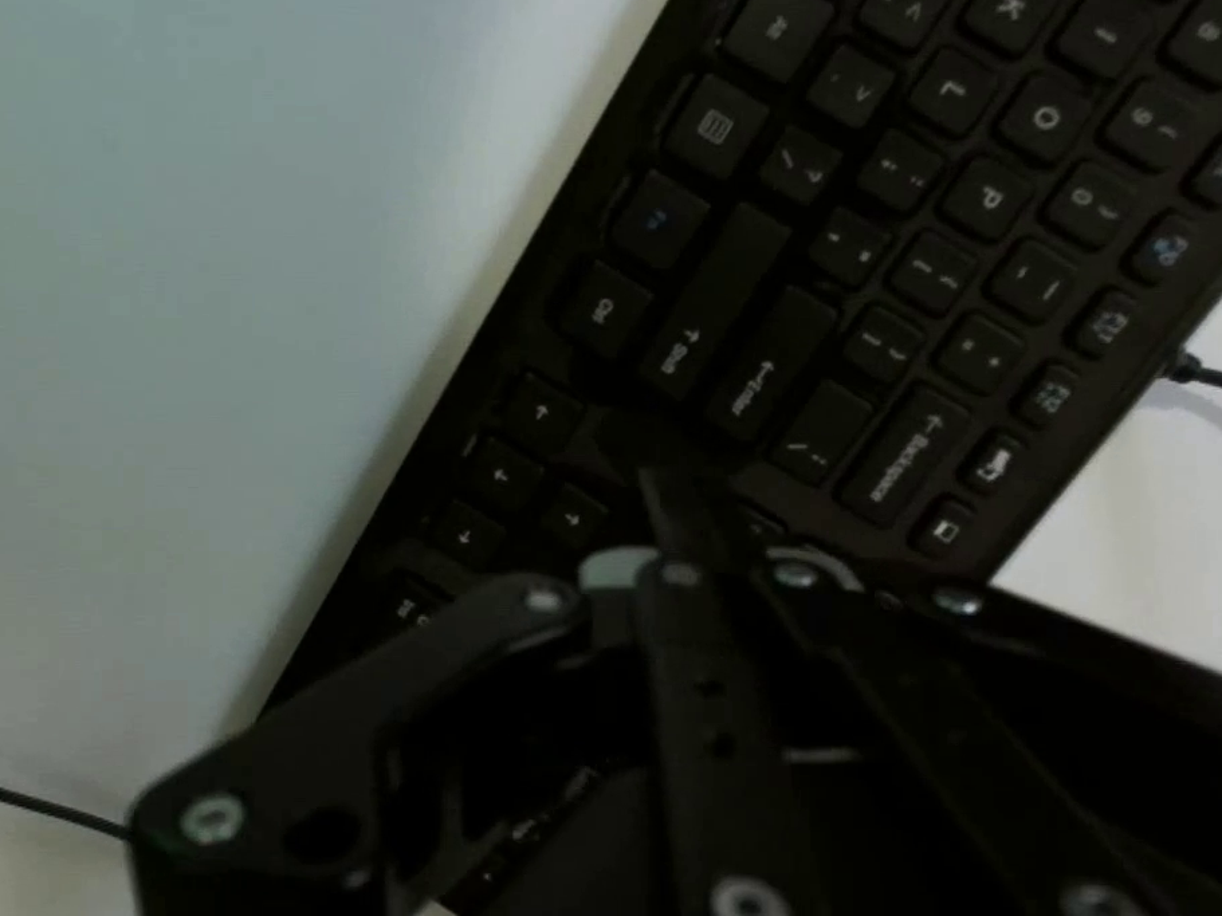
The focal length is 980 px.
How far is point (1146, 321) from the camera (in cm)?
21.6
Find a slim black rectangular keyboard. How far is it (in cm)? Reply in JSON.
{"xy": [950, 160], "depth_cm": 21.6}
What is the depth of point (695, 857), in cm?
7.3
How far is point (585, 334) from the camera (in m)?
0.235
